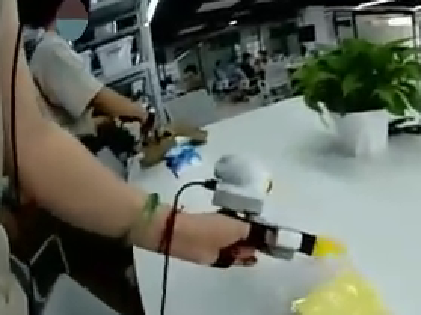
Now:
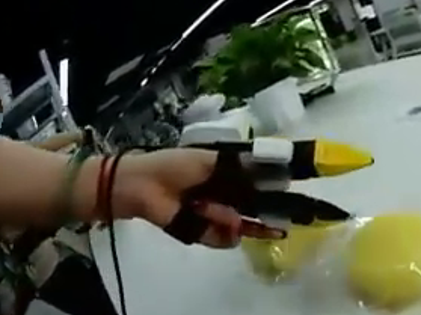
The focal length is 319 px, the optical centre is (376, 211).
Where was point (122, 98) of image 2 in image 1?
[207, 29]
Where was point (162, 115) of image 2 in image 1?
[239, 59]
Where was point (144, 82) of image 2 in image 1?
[233, 22]
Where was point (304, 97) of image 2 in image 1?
[390, 127]
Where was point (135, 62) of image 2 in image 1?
[230, 2]
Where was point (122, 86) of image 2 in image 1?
[211, 18]
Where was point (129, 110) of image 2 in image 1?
[209, 41]
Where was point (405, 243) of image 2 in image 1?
out of view
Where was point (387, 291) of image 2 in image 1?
out of view
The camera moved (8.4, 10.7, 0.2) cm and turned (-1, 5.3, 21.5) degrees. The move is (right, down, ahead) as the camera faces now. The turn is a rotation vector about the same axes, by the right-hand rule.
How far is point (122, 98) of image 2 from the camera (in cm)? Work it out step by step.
In image 1: (207, 29)
Lens distortion: too large to triangulate
Depth by eye ≈ 427.7 cm
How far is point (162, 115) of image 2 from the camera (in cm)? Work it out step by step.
In image 1: (239, 59)
Lens distortion: too large to triangulate
Depth by eye ≈ 482.4 cm
